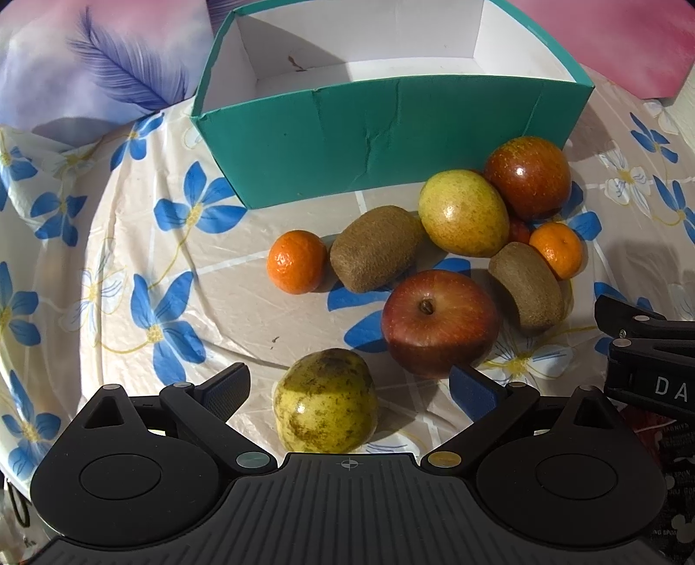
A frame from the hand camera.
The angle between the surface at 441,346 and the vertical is 61°.
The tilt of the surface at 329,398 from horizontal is 7°.
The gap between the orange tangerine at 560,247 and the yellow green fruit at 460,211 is 0.03 meters.
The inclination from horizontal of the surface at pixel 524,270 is 9°.
